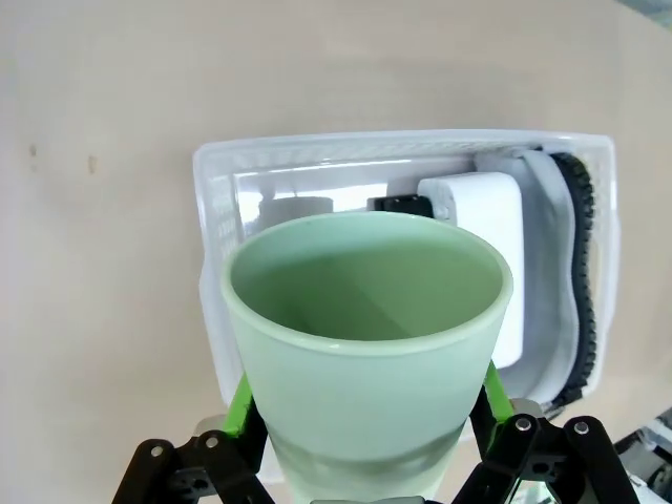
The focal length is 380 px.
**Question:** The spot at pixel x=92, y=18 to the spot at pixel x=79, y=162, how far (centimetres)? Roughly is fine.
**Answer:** Roughly 12 cm.

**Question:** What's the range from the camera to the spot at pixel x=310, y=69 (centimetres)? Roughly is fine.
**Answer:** Roughly 25 cm.

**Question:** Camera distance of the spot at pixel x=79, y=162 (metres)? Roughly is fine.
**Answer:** Roughly 0.23 m.

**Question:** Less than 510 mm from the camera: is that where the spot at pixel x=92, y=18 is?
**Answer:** Yes.

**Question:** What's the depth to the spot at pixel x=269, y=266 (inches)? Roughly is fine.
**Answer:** Roughly 5 in.

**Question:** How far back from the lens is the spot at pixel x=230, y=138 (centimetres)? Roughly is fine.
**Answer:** Roughly 25 cm.

